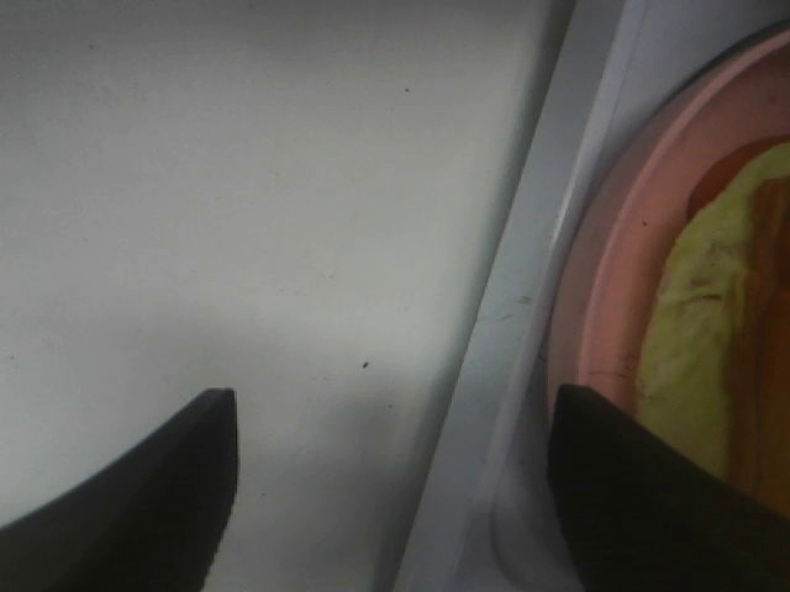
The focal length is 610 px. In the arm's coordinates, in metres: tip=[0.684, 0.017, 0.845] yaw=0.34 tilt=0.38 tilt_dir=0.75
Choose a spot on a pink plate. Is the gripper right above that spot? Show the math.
Pink plate: pixel (736, 105)
Spot straight below the gripper: (289, 307)
Offset right in the picture ≈ 0.141 m
Offset up in the picture ≈ 0.069 m
Picture right, in the arm's axes = (cos(yaw), sin(yaw)) = (cos(0.34), sin(0.34)) = (0.943, 0.333)
Picture up, in the arm's axes = (-sin(yaw), cos(yaw)) = (-0.333, 0.943)
Move = offset right × picture right + offset up × picture up = 0.141 × (0.943, 0.333) + 0.069 × (-0.333, 0.943) = (0.110, 0.112) m
New position = tip + move = (0.684, 0.017) + (0.110, 0.112) = (0.794, 0.129) m
Length of the move = √(0.110² + 0.112²) = 0.157 m
Lined up (within 0.02 m)? 0.157 ≥ 0.02, so no
